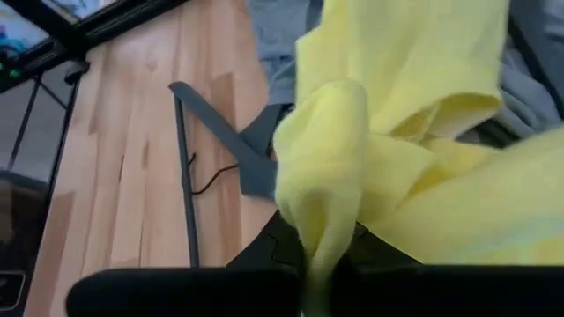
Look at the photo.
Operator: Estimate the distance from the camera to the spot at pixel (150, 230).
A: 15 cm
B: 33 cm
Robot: B
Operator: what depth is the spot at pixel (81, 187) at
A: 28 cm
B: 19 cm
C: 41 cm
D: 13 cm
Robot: C
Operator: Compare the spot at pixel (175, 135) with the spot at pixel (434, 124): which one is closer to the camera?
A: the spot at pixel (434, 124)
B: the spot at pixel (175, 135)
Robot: A
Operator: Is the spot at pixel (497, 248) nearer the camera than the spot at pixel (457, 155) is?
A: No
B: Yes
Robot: B
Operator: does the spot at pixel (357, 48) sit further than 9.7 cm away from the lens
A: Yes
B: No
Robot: A
